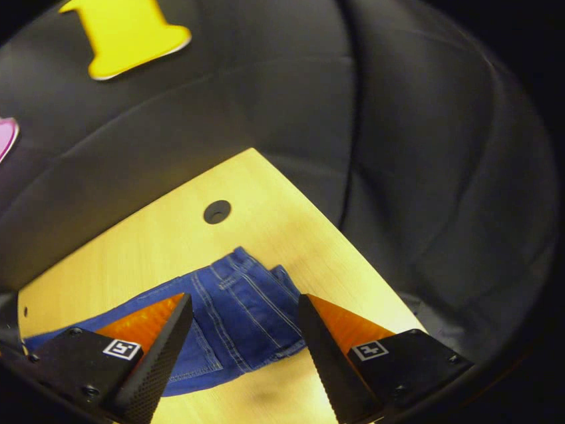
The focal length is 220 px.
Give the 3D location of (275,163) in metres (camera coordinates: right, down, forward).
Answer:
(-0.015, -0.133, 0.507)

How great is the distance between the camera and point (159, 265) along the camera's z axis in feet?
0.98

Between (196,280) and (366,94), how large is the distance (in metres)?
0.52

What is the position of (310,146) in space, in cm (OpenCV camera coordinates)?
(7.2, -17.5, 48.8)

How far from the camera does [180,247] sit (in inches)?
12.47

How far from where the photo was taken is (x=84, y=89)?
158 mm

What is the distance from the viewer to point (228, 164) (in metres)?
0.44

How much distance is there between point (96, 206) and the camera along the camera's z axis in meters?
0.31

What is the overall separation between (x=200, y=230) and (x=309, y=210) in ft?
0.59

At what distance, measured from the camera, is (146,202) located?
38.7cm

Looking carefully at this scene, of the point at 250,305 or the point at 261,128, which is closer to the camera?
the point at 250,305

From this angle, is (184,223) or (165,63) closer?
(165,63)

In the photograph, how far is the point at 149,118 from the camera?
274mm

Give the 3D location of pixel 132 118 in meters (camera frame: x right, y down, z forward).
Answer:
(-0.234, -0.178, 0.253)

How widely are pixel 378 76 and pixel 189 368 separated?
2.063ft

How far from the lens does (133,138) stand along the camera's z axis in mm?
276

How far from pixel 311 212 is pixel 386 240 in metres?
0.36

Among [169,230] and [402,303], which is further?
[169,230]

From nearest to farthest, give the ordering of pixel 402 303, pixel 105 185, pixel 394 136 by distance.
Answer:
pixel 402 303 → pixel 105 185 → pixel 394 136

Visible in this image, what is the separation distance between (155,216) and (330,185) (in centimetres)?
44.3

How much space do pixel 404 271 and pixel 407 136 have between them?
1.368ft

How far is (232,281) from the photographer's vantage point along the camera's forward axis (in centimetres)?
22.9

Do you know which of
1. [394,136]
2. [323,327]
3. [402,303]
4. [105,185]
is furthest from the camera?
[394,136]
